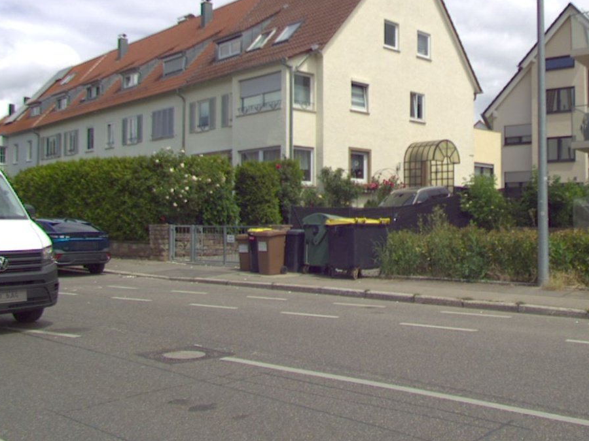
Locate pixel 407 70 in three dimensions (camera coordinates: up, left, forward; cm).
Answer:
(665, -517, 2923)

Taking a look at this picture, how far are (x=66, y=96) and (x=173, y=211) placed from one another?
1168 inches

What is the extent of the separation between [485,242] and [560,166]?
25.2m

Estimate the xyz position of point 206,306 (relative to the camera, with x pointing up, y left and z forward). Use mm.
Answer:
(-1417, 1460, 11318)

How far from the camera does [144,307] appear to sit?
1130cm

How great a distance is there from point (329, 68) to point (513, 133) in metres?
16.5

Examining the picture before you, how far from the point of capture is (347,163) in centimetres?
2663

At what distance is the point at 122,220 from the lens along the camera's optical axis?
21748 millimetres

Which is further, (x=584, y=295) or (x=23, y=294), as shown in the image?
(x=584, y=295)

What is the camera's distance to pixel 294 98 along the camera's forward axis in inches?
1002

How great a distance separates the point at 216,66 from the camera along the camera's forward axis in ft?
106

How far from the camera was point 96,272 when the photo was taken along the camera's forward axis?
60.5 ft

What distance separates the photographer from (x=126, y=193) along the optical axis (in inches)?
856

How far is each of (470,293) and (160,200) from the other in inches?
466

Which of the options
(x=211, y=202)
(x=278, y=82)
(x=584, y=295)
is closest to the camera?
(x=584, y=295)

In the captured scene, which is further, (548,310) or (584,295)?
(584,295)

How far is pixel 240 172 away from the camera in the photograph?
2333cm

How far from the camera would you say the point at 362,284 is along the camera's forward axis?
44.3 feet

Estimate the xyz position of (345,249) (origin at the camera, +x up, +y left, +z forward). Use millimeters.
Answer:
(-634, -1140, 14526)

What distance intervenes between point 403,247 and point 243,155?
1480 cm

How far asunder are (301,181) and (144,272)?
813 cm

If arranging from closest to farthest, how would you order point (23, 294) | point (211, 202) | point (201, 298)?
1. point (23, 294)
2. point (201, 298)
3. point (211, 202)

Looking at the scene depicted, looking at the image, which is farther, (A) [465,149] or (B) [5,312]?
(A) [465,149]
